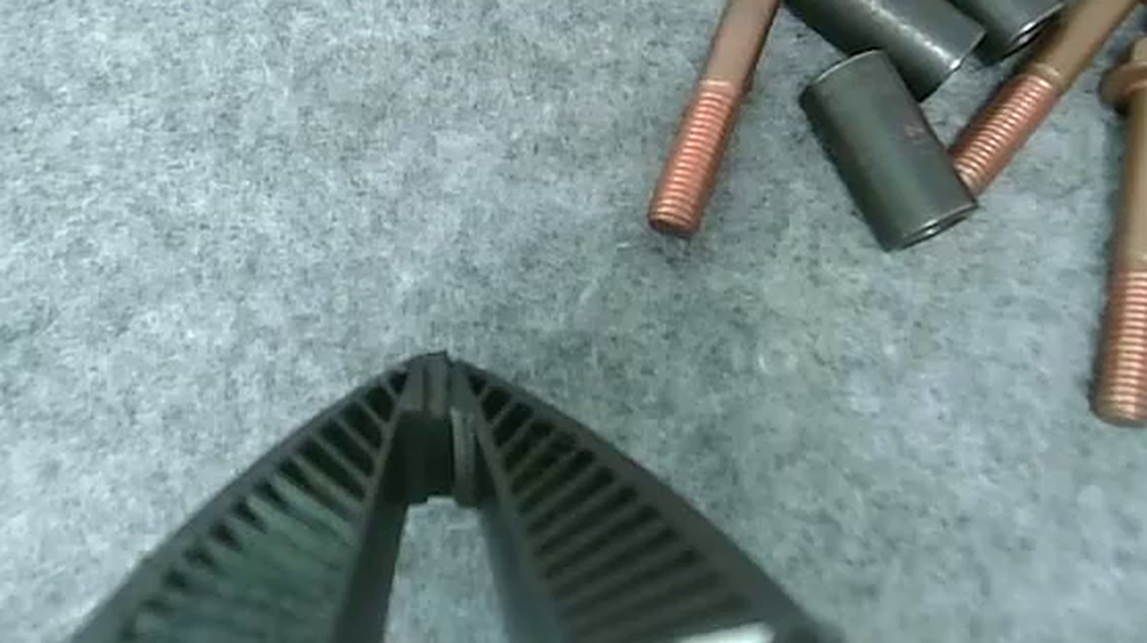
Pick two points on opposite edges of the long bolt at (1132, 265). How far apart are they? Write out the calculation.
Actual size: about 7.4 cm
Edge pixels: (1127, 426), (1139, 42)
Size in the image = sqrt((1139 - 1127)^2 + (426 - 42)^2) = 384 px
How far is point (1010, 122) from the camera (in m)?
0.18
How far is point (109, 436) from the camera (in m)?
0.16
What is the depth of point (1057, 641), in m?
0.15
